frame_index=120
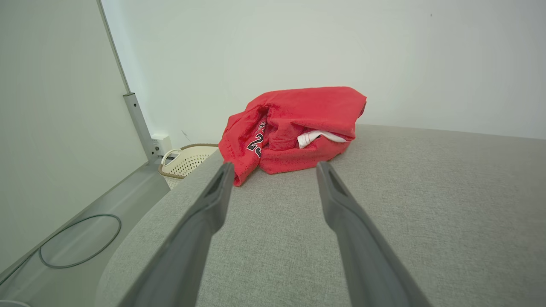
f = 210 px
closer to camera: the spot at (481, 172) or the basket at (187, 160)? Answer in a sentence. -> That's the spot at (481, 172).
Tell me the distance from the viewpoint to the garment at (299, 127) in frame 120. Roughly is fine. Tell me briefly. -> Looks like 29 cm.
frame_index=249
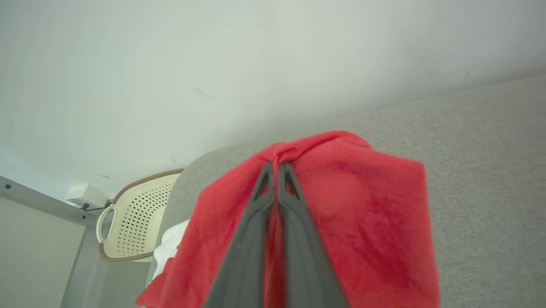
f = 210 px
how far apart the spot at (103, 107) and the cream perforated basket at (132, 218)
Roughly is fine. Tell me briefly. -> Straight line: 36 cm.
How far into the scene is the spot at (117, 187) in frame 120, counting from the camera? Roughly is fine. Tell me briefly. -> Around 75 cm.
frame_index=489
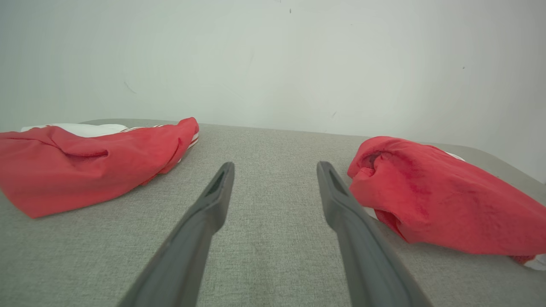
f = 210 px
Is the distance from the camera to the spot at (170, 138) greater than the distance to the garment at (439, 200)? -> yes
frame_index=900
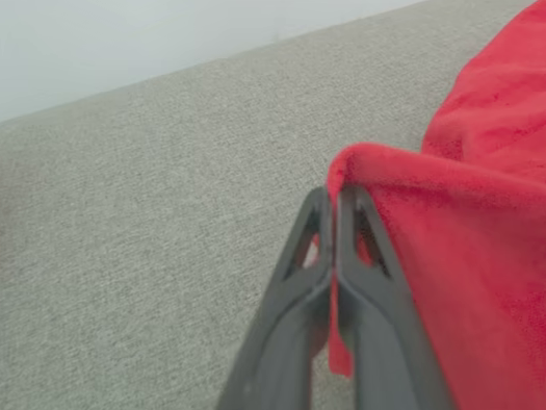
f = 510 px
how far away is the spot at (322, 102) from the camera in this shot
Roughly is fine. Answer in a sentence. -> It's 28 cm away.
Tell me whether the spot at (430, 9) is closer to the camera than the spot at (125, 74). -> yes
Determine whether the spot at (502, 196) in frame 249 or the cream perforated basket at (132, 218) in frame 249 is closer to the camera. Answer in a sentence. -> Pretty sure it's the spot at (502, 196) in frame 249.
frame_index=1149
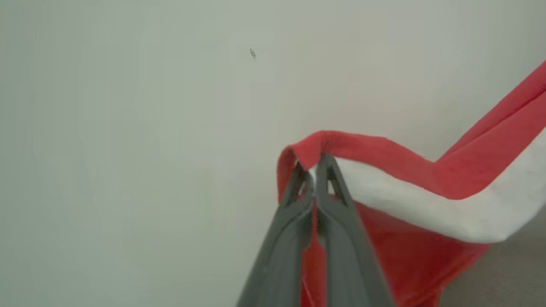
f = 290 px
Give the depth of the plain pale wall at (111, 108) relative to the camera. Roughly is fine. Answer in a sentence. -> It's roughly 25 cm from the lens.
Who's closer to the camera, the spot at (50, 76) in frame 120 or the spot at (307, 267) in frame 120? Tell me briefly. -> Closer: the spot at (307, 267) in frame 120
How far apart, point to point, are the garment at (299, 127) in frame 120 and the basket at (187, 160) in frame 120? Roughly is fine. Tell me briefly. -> 68 cm or so.
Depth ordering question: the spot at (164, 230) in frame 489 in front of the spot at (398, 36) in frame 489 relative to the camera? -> yes
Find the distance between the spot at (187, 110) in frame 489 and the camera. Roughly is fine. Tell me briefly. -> Around 55 cm.
